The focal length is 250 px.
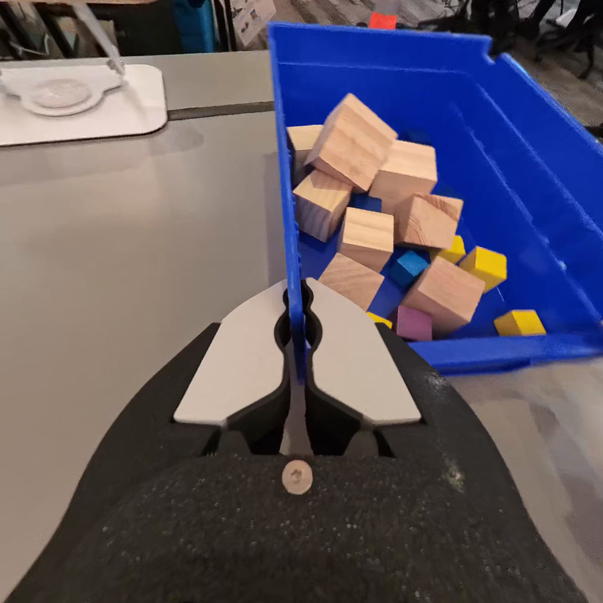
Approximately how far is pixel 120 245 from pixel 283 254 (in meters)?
0.145

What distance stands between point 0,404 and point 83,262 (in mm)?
113

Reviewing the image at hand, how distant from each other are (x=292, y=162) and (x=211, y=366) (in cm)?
23.4

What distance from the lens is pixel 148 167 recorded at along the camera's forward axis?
0.897 feet

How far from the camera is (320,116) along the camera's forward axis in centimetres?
27.5

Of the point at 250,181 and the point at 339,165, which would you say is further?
the point at 250,181

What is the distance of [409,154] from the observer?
0.738 ft

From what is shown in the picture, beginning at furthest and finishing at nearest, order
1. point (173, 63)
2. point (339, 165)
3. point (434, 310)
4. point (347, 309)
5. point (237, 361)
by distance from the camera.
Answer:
1. point (173, 63)
2. point (339, 165)
3. point (434, 310)
4. point (347, 309)
5. point (237, 361)

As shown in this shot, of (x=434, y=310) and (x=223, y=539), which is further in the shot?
(x=434, y=310)

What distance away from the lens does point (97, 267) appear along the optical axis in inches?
8.38

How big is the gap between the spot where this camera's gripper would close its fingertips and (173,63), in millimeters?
462

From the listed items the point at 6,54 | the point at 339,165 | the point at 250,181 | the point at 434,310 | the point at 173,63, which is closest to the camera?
the point at 434,310

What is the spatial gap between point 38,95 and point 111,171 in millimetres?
155

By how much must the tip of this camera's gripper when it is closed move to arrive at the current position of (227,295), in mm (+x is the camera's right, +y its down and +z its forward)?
(-60, 4, 67)

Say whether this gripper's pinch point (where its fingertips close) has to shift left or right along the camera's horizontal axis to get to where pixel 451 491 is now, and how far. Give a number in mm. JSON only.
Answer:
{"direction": "right", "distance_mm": 29}

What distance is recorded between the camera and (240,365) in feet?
0.255

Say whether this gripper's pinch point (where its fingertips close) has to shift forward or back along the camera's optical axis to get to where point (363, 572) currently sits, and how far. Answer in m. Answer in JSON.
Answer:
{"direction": "back", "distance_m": 0.105}

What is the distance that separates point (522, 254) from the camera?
0.680 ft

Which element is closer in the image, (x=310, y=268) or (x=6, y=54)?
(x=310, y=268)

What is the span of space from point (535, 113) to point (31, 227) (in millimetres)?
437

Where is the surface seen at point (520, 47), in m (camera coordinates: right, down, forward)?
(2.018, -2.336, 2.330)

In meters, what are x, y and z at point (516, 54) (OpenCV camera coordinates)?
(1.921, -2.201, 2.257)

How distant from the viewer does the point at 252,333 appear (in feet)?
0.295

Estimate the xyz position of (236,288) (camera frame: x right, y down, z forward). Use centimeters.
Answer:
(-5.5, -1.1, 21.4)

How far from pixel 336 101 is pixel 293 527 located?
0.336 metres

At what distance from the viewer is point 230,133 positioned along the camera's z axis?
1.021 ft

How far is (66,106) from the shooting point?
29.7 centimetres
